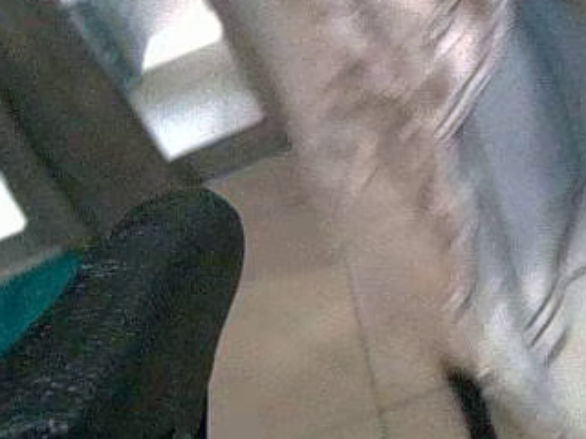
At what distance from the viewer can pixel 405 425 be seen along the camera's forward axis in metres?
0.987

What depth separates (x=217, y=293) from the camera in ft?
0.293

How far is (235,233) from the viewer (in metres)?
0.100

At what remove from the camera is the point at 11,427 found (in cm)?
6.2

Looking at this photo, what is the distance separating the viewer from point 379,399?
3.373 feet

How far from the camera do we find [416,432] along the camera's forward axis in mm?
973

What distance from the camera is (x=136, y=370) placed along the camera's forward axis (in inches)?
2.72

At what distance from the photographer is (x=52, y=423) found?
2.44 inches

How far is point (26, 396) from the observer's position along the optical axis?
65mm
